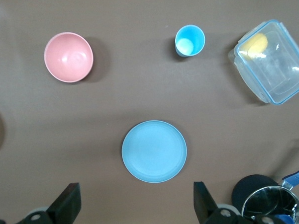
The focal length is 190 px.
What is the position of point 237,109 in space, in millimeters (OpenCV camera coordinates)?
(271, -6, 593)

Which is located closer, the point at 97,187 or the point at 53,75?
the point at 53,75

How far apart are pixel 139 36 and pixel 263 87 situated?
37.9 centimetres

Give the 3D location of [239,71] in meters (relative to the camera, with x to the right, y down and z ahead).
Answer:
(0.260, -0.116, 0.551)

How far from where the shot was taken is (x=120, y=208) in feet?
2.089

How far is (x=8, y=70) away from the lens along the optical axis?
597 millimetres

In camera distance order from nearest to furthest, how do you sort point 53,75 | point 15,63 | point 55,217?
point 55,217 < point 53,75 < point 15,63

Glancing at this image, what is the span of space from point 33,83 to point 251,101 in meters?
0.679

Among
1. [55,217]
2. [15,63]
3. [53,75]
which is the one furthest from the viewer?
[15,63]

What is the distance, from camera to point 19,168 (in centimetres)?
62.9

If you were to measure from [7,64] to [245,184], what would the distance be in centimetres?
82.7

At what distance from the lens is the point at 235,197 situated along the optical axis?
598 millimetres

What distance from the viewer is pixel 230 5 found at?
0.562 meters

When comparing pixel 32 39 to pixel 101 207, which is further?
pixel 101 207

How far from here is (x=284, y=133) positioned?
597mm

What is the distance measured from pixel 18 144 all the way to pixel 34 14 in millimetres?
410

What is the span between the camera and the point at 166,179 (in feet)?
1.997

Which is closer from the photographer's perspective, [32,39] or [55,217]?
[55,217]

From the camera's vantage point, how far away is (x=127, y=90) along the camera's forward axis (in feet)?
1.953

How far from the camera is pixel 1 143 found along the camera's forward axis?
0.621 m

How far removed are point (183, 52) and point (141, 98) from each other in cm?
18.7

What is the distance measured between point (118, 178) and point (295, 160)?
575 millimetres

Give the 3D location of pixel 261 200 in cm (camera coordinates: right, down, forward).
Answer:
(34.9, 27.6, 58.8)
